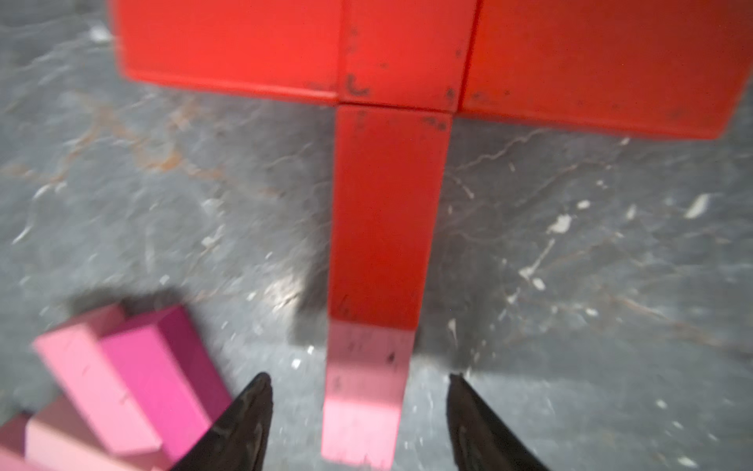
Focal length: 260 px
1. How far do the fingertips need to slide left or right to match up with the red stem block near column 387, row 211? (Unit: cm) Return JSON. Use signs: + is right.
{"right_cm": 0.6}
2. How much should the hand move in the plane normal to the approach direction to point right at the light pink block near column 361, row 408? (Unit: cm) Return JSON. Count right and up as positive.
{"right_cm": -0.1, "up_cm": -1.0}
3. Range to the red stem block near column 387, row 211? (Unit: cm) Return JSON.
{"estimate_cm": 7.6}
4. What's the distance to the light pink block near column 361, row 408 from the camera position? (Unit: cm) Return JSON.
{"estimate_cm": 9.9}
